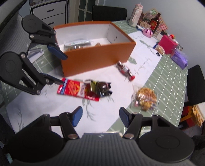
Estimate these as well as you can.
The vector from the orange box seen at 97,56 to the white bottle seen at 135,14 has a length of 27.0 in.
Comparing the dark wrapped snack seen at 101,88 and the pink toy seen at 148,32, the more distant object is the pink toy.
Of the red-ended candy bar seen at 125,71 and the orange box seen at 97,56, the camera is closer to the orange box.
